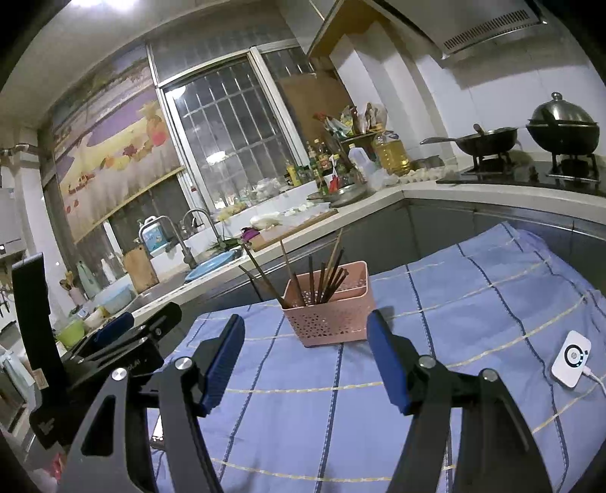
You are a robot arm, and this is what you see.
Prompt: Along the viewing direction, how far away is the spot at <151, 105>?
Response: 105.0cm

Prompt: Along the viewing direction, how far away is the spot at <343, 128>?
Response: 118.2cm

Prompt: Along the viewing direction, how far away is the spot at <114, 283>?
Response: 120.1cm

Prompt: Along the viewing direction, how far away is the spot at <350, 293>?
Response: 45.9cm

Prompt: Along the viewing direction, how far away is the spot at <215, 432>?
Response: 30.8cm

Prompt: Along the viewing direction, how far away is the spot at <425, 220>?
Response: 89.6cm

